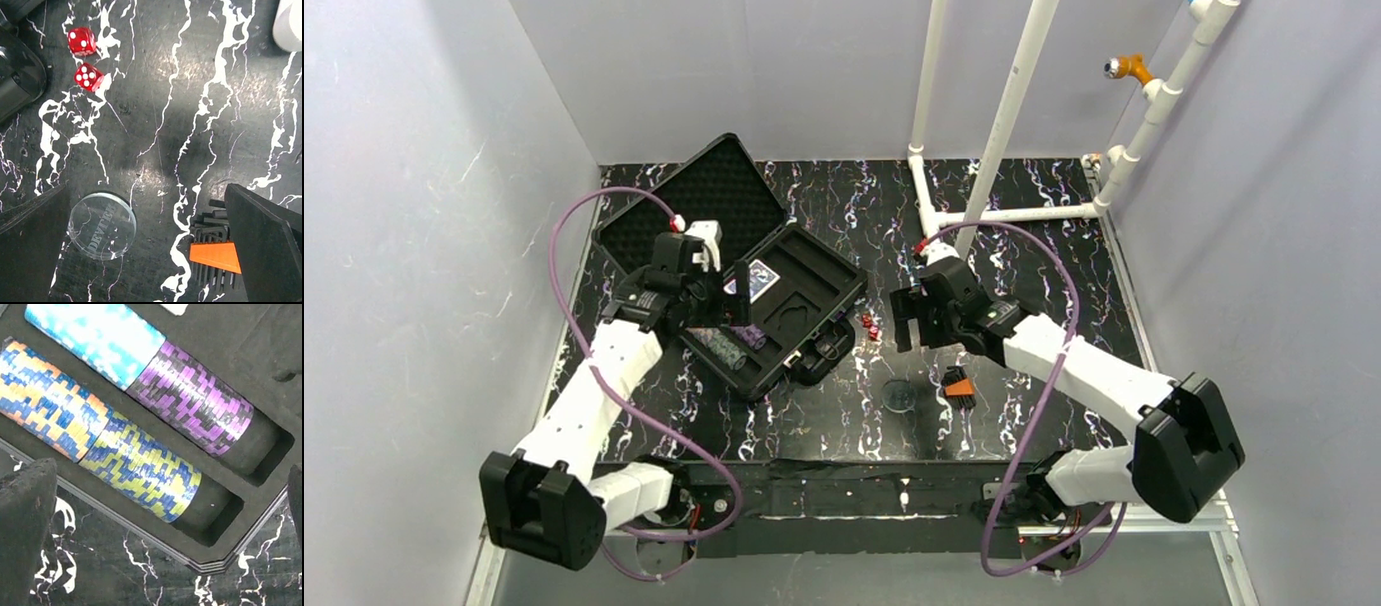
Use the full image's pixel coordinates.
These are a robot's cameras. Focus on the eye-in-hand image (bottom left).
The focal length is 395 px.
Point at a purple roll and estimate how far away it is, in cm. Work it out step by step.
Pixel: (190, 396)
Opposite edges: (146, 365), (240, 437)
Size in pixels = √((240 − 146)² + (437 − 365)²) = 118 px
True size ≈ 6.7 cm
Distance from the camera = focal length × true size ÷ size in pixels = 395 × 6.7 ÷ 118 = 22.4 cm
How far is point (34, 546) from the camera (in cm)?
12.7
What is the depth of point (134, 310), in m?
0.221
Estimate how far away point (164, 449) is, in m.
0.235
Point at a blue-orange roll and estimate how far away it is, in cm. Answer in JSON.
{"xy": [41, 398], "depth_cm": 20.9}
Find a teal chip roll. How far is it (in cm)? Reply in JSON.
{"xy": [91, 323], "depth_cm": 20.9}
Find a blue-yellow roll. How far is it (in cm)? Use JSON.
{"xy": [142, 467], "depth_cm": 22.4}
